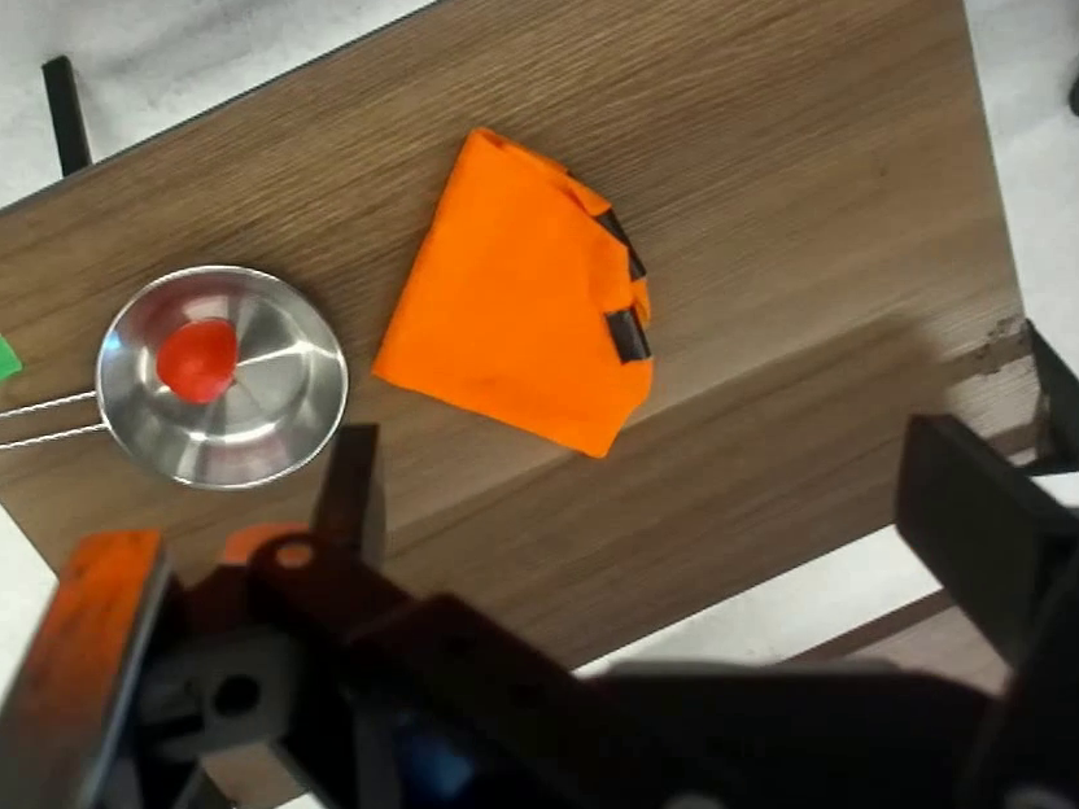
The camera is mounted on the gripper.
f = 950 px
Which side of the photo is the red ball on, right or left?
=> Left
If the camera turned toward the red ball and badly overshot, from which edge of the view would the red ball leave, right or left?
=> Right
